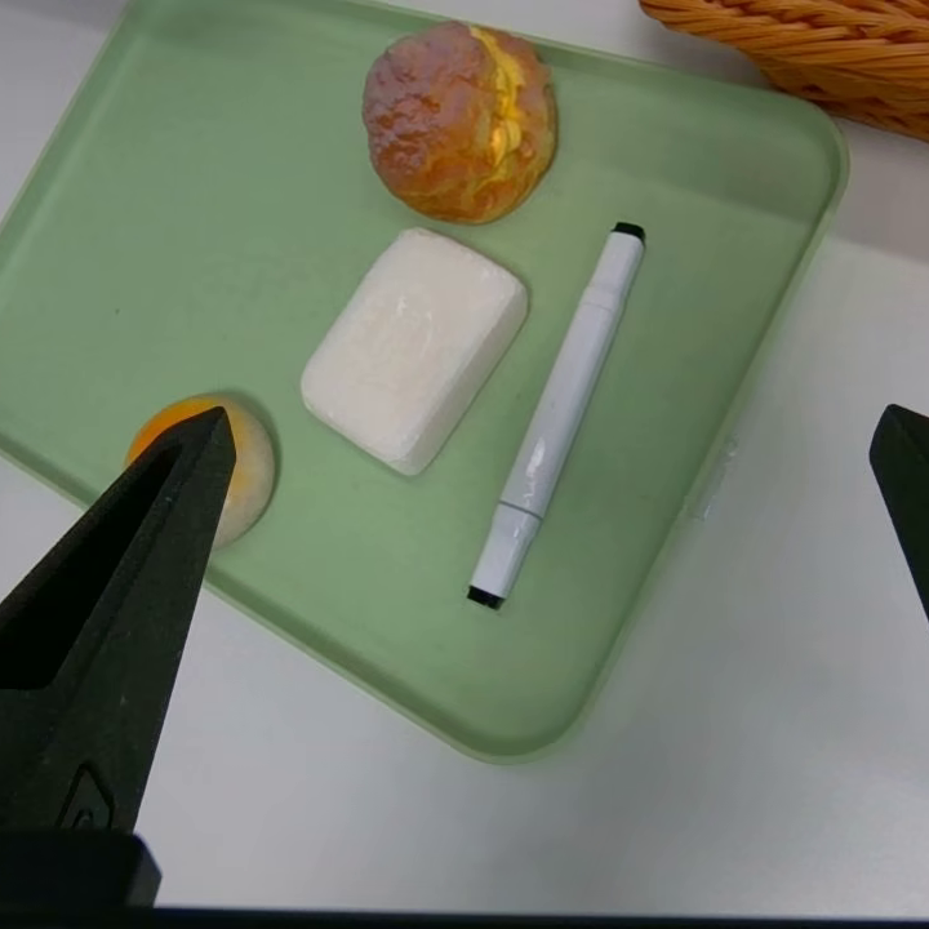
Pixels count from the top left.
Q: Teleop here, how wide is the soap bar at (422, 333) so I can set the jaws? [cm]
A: 6.2 cm
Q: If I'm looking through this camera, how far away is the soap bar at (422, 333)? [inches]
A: 12.5 in
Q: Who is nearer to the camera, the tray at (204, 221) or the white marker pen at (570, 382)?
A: the white marker pen
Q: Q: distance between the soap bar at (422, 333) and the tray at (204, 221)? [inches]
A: 6.2 in
